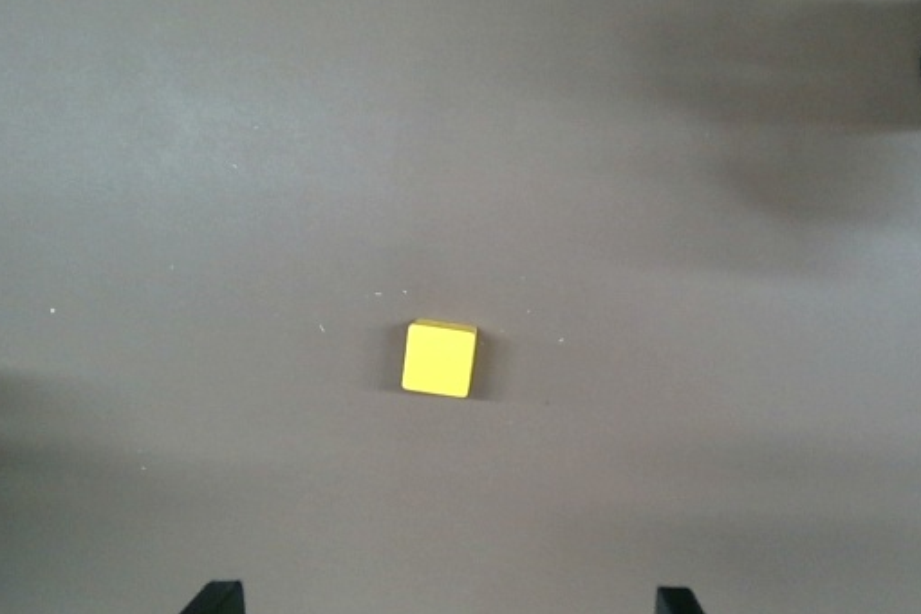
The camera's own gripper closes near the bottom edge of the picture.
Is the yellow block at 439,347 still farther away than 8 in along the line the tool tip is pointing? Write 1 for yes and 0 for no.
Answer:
1
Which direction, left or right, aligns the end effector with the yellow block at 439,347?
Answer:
left
